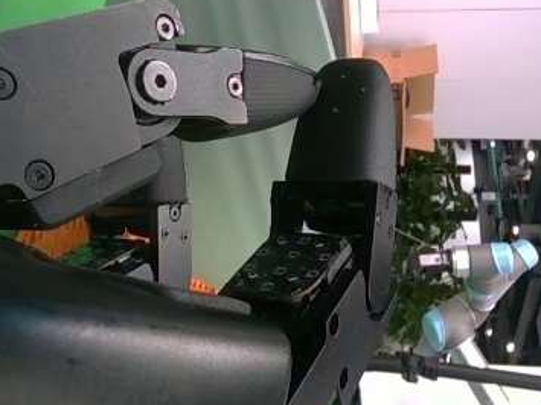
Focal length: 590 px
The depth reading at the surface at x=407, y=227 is 16.1 ft.
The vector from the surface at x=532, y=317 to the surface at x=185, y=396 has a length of 20.3 ft.
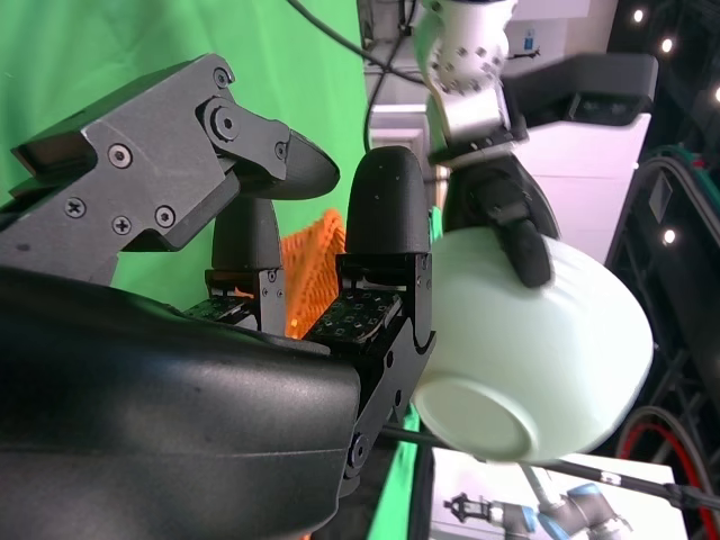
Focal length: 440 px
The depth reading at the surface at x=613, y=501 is 5.9 ft.
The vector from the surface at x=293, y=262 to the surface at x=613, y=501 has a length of 6.7 ft.
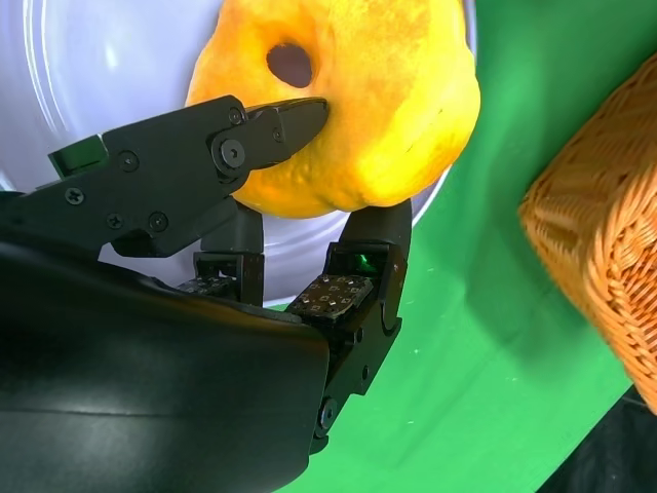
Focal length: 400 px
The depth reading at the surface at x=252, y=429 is 0.3 ft.
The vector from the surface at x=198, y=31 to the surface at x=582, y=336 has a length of 1.1 ft.
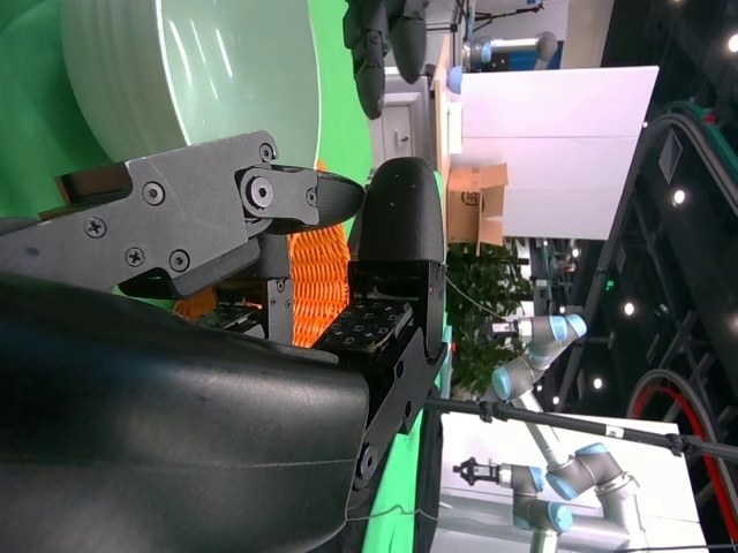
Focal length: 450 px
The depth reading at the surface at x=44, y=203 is 0.8 ft.
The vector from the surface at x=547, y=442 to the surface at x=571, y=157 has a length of 5.5 ft.
